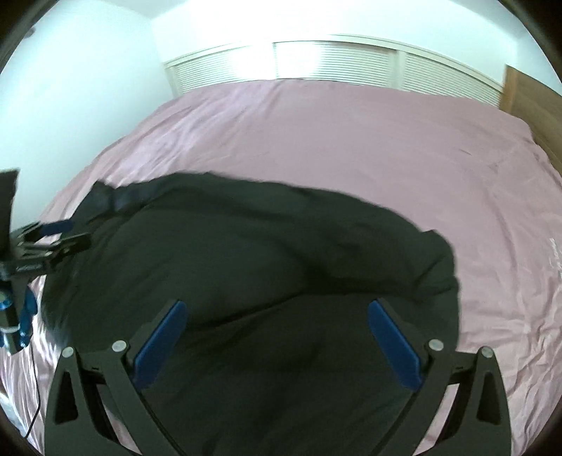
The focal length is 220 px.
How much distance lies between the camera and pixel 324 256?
209 mm

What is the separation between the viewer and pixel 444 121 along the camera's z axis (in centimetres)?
47.1

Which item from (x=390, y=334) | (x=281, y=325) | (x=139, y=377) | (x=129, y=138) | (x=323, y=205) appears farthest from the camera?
(x=129, y=138)

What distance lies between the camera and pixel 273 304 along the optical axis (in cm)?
18.3

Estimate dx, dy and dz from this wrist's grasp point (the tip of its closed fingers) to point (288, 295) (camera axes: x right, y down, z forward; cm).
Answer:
(0.8, 1.7, 5.8)

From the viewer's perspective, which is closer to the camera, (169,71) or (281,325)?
(281,325)

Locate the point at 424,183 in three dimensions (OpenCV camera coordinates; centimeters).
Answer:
(27.4, -9.8, 32.8)

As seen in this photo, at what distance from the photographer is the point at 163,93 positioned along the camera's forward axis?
1118 mm

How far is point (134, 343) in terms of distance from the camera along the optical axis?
6.4cm

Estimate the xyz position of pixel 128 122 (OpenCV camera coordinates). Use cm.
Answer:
(-91.7, -69.2, 94.6)

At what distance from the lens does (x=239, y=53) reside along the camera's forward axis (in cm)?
93.6

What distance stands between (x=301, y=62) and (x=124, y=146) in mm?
1022

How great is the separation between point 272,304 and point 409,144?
483 millimetres

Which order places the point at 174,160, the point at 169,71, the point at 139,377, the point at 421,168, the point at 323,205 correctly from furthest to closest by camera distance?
the point at 169,71, the point at 174,160, the point at 421,168, the point at 323,205, the point at 139,377

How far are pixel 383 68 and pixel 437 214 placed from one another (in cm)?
107.7

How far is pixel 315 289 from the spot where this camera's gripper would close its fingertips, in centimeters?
7.3

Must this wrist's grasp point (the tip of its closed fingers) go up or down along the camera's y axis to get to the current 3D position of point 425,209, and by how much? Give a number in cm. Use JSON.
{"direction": "up", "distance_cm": 8.0}

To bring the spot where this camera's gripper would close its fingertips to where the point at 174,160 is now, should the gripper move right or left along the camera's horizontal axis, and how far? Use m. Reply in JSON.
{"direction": "left", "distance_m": 0.254}

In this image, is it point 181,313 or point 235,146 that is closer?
point 181,313

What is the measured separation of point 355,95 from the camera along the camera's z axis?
62.6 centimetres

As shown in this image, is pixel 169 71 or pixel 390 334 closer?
pixel 390 334

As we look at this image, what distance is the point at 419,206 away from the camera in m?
0.297

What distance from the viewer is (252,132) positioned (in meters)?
0.509

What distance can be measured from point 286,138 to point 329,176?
176 mm

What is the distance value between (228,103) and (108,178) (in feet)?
1.700

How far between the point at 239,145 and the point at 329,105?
341 millimetres

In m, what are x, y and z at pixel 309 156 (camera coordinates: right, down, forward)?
(0.064, -0.160, 0.415)
